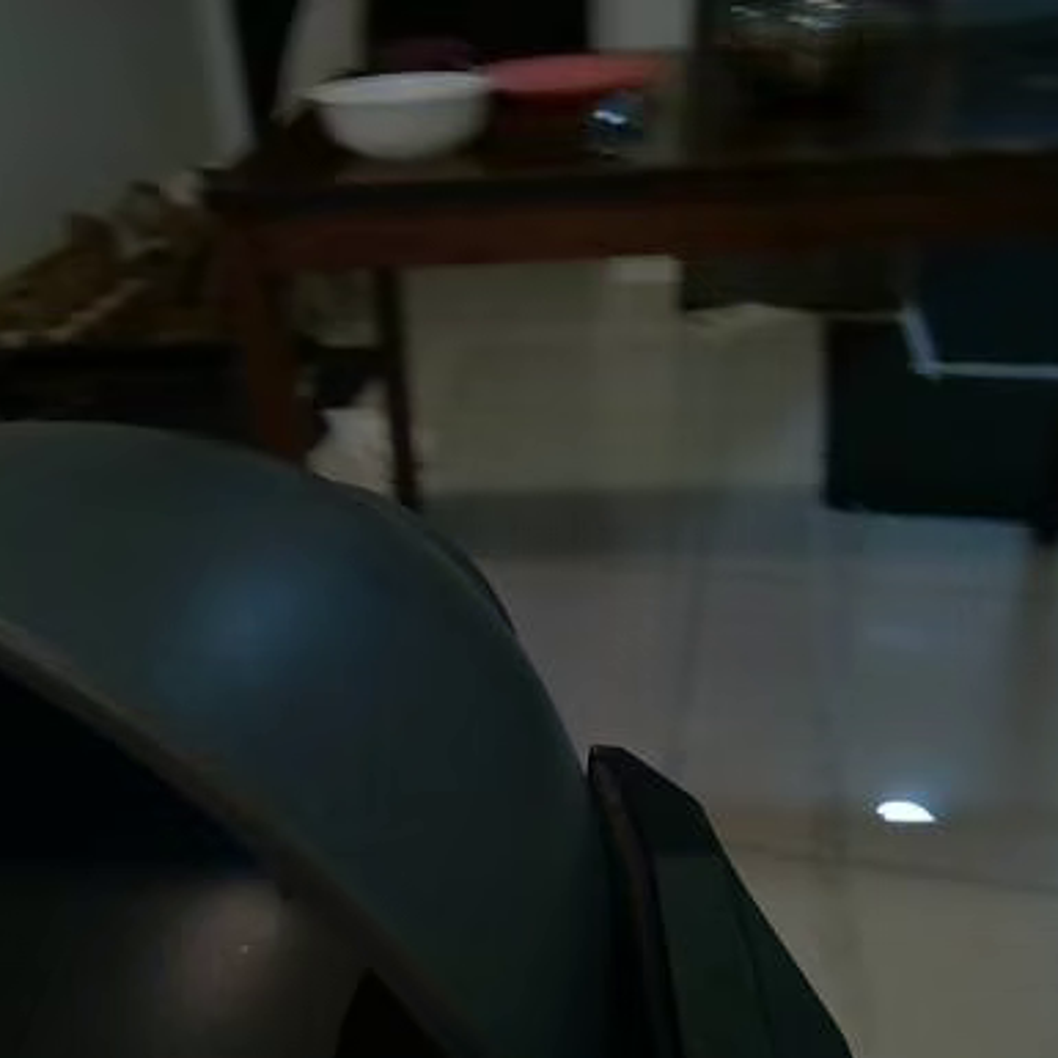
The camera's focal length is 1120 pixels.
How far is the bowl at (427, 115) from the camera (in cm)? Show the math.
Real size: about 13.5 cm
Edge pixels: (320, 115), (487, 115)
Size in pixels = 487 - 320 = 167 px
Distance from the camera = focal length * real size / size in pixels = 1120 * 13.5 / 167 = 90.5 cm
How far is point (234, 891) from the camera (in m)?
0.136
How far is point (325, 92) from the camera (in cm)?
93.5
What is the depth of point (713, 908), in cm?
7.5
